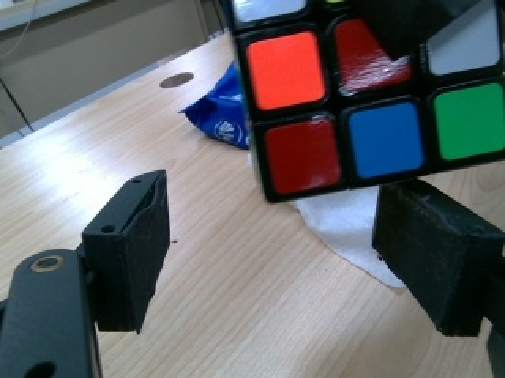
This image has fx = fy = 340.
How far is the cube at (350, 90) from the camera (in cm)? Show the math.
True size ≈ 5.9 cm
Endpoints: (244, 102), (503, 75)
Size in pixels = √((503 - 244)² + (102 - 75)²) = 260 px
Depth = focal length · true size / size in pixels = 340 · 5.9 / 260 = 7.7 cm
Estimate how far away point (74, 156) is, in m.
0.363
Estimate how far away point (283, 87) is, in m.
0.080
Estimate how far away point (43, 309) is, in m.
0.055
